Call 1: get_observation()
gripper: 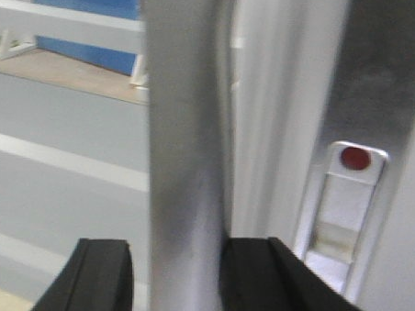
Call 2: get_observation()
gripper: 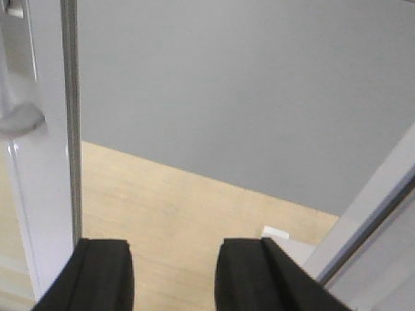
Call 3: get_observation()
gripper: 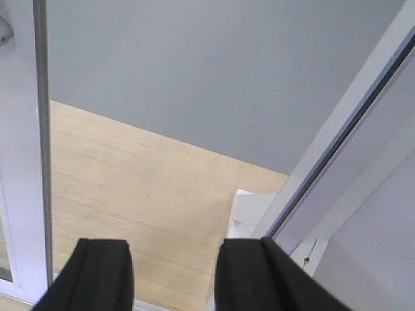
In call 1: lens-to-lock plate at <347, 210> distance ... 0.212 m.
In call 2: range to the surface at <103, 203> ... 1.210 m.
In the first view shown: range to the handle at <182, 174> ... 0.119 m.
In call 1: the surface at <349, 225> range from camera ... 0.216 m.
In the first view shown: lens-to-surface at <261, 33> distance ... 0.193 m.
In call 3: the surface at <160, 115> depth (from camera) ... 1.449 m.
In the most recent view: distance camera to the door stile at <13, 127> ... 0.580 m.
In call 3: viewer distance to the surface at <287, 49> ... 1.817 m.
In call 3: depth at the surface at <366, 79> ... 0.442 m.
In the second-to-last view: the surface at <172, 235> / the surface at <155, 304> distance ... 0.188 m.
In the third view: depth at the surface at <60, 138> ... 1.267 m.
